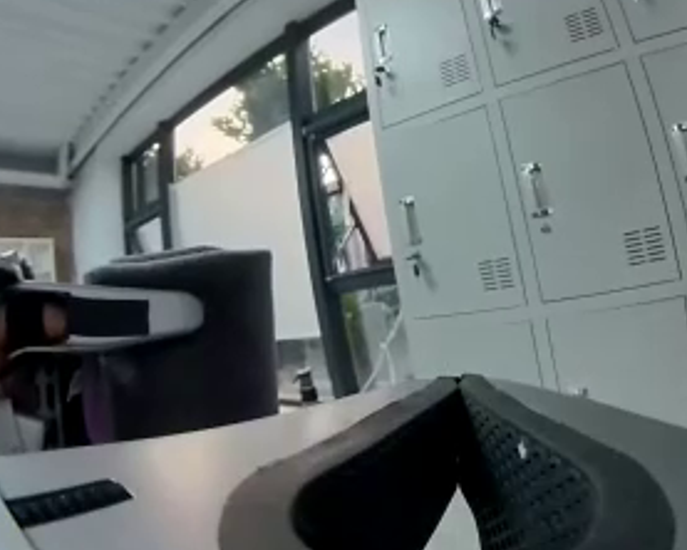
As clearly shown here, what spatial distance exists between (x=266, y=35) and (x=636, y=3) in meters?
2.306

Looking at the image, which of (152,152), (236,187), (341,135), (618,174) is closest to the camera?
(618,174)

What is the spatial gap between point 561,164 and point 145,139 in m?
3.999

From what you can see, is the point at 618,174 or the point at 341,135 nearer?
the point at 618,174

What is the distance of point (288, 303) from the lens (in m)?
2.294

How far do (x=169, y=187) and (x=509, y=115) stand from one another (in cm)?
318.3

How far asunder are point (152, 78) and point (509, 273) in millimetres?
3099

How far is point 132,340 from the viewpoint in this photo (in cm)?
20.2

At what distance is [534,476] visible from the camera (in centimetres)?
7.4

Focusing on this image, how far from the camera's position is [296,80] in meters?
2.025

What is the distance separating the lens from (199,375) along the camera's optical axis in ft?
0.742

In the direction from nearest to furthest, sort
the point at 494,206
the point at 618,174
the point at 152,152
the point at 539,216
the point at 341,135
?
the point at 618,174
the point at 539,216
the point at 494,206
the point at 341,135
the point at 152,152

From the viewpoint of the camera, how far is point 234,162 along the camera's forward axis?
2560 millimetres

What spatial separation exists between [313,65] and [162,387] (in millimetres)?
2211

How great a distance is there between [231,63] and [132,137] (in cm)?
164.8

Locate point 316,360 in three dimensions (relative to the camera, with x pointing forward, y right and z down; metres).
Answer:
(2.221, -0.161, 0.487)

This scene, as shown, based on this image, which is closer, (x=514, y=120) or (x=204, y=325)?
(x=204, y=325)

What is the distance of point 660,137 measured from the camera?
0.455m

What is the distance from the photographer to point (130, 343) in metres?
0.202

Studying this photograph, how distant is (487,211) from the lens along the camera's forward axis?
69.2 centimetres

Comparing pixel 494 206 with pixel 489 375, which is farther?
pixel 489 375

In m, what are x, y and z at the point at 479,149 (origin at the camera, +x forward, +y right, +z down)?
(0.685, 0.268, -0.249)

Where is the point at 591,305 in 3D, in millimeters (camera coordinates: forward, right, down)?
(583, 436, 73)
